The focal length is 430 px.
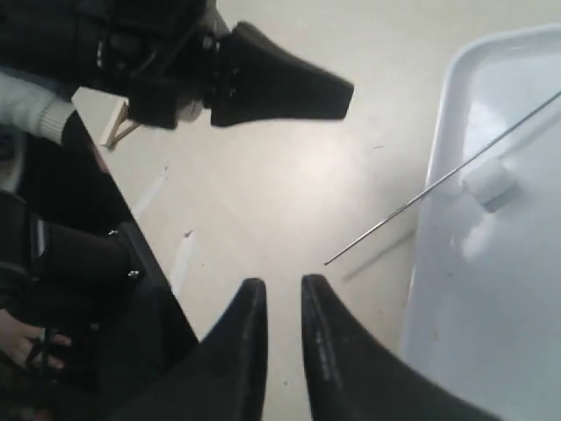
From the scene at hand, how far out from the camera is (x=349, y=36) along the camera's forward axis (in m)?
0.420

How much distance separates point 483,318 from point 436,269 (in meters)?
0.039

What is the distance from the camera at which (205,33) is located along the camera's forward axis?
0.193 m

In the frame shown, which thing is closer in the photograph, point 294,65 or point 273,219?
point 294,65

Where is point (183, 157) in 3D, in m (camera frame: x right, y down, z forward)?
(-0.112, -0.041, 0.504)

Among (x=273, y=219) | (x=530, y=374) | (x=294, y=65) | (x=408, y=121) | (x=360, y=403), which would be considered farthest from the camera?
(x=273, y=219)

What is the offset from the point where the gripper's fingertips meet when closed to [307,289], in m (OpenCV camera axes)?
(0.005, -0.010, -0.014)

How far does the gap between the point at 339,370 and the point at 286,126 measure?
1.188 feet

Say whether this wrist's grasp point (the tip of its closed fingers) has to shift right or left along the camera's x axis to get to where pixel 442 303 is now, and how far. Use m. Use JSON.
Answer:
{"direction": "right", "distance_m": 0.100}

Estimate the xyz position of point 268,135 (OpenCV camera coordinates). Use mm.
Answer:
(-11, -57, 433)

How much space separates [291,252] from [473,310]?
14.6 centimetres

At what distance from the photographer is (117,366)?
1.388 feet

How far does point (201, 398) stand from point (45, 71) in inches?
6.72

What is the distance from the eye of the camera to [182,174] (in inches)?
19.40

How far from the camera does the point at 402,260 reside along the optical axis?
0.299m

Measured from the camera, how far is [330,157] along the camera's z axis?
37.4 cm

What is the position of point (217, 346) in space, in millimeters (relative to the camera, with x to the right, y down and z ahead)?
(-12, 29, 82)

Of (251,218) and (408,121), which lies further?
(251,218)

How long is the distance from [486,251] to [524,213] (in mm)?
31

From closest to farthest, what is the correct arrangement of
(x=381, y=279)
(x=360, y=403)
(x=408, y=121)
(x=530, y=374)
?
(x=360, y=403), (x=530, y=374), (x=381, y=279), (x=408, y=121)

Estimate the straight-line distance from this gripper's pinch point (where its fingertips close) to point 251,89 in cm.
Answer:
12.4

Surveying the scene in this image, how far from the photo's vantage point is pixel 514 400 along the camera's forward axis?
0.762ft

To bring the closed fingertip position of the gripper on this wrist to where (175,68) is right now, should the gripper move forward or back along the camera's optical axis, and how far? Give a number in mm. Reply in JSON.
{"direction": "forward", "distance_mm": 70}

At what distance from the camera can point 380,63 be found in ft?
1.254

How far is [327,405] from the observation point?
73mm

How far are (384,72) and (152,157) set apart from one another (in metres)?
0.309

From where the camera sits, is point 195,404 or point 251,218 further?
point 251,218
